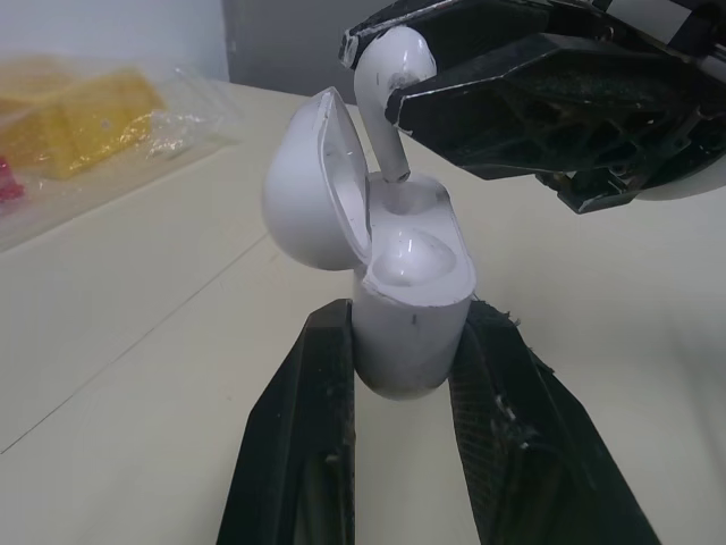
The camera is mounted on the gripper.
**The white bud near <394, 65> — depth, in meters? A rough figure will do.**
0.07

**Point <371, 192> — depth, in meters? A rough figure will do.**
0.09

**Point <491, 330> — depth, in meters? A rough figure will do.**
0.07

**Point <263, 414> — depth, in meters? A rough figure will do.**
0.06

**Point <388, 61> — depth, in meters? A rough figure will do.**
0.08

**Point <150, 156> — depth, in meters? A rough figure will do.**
0.42

